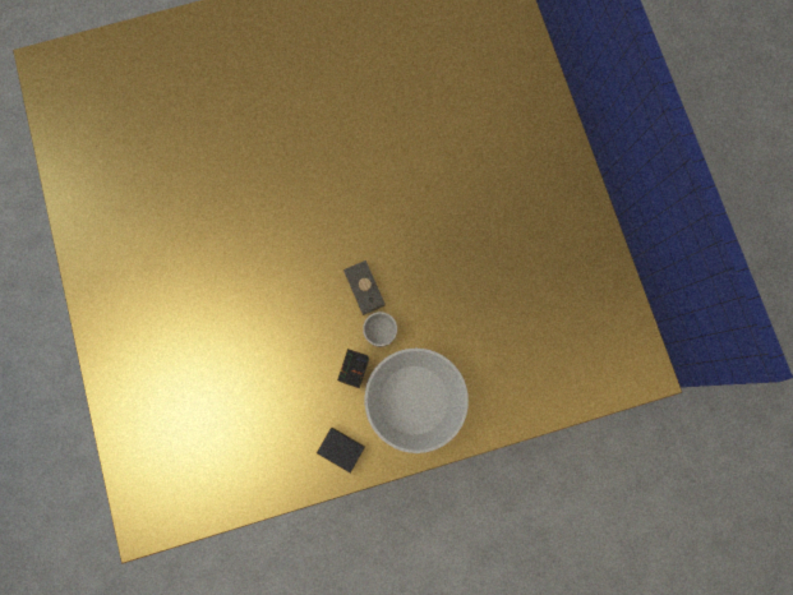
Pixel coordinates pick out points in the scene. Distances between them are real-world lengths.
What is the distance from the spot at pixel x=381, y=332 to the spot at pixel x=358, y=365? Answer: 9.8 cm
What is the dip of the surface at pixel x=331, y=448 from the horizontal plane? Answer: 0°
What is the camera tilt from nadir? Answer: 10°
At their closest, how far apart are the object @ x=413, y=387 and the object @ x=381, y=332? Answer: 2.5 cm
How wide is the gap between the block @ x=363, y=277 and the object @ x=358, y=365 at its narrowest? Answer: 6.3 cm
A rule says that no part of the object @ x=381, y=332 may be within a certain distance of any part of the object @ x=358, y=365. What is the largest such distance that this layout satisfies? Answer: 2.0 cm
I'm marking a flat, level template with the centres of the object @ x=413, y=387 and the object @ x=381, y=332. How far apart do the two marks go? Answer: 11.9 cm
